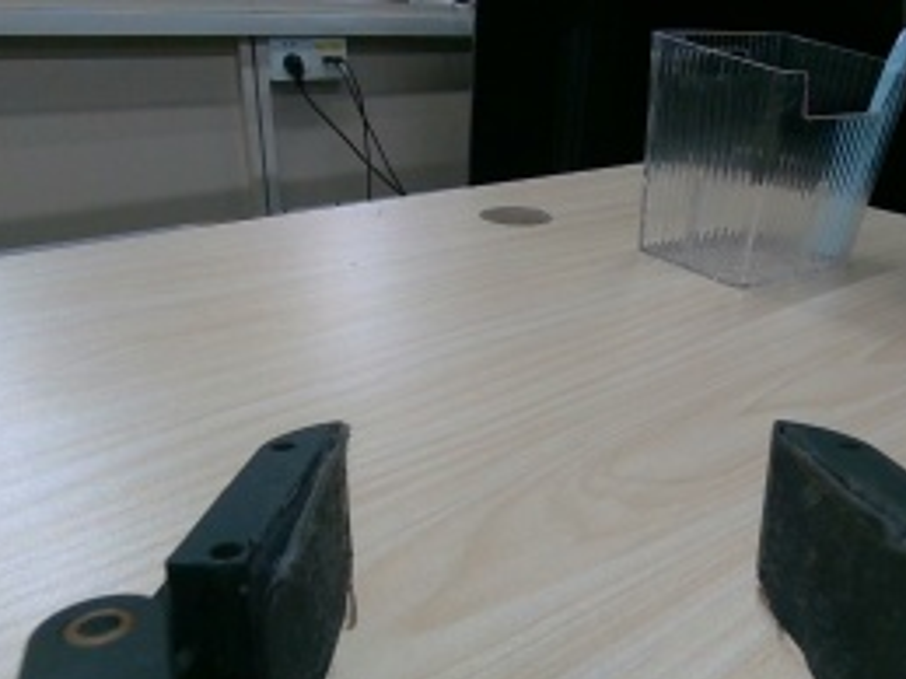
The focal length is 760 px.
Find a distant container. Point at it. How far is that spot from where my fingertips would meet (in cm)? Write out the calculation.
Where the fingertips would meet: pixel (562, 470), depth ~ 11.4 cm
Distant container: pixel (760, 159), depth ~ 36.3 cm
Forward = object depth - fingertip depth = 36.3 - 11.4 = 24.9 cm
Right of the fingertips ~ 11.7 cm
Down from the fingertips ~ -13.3 cm
Total distance = sqrt(forward**2 + right**2 + down**2) = sqrt(24.9**2 + 11.7**2 + (-13.3)**2) = 30.6 cm
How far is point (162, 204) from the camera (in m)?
1.578
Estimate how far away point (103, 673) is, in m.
0.060
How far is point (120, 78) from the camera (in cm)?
142.7
